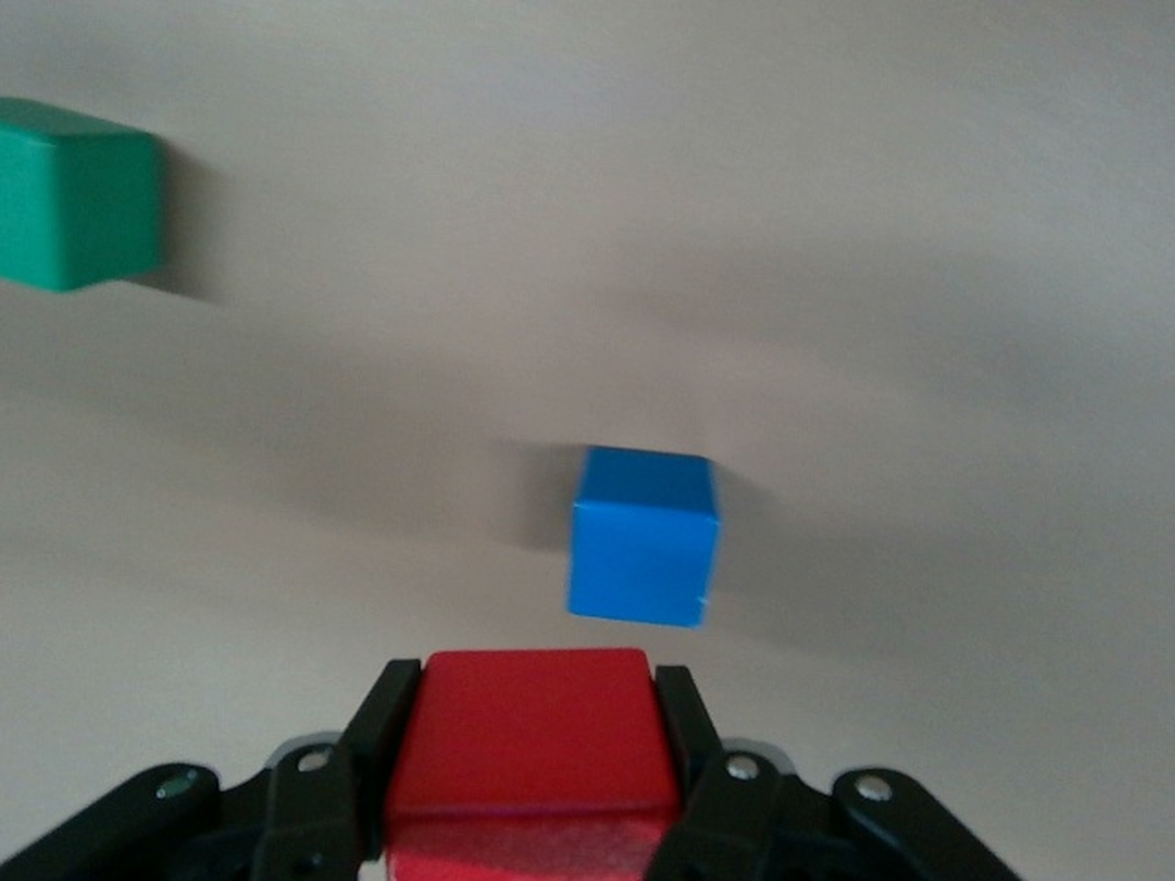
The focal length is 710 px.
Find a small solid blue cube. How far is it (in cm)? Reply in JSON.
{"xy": [647, 522], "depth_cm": 24.2}
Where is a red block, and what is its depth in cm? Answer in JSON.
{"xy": [537, 769], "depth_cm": 12.4}
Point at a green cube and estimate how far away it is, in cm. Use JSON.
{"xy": [79, 175], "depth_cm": 22.5}
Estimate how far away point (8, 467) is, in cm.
31.3
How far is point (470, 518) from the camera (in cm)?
30.2
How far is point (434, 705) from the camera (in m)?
0.138
